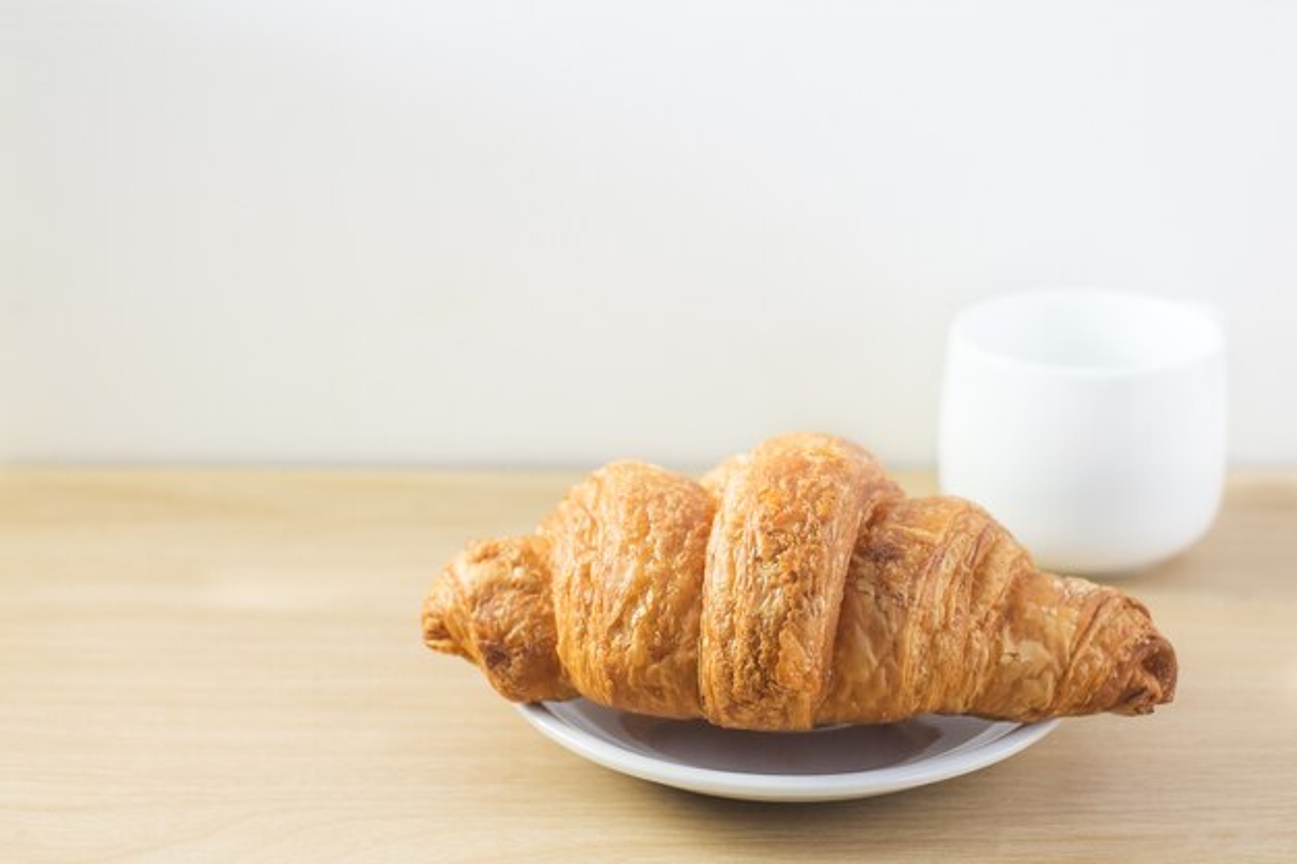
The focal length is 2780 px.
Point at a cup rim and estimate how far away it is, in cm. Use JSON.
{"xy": [1082, 369], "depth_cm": 71.8}
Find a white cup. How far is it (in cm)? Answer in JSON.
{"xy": [1086, 423], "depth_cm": 71.4}
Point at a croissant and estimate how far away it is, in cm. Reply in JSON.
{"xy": [790, 601], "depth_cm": 59.1}
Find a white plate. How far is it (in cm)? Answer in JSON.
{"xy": [780, 753], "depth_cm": 62.8}
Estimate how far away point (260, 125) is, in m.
0.80
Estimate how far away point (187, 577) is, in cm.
75.3
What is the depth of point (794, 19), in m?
0.78
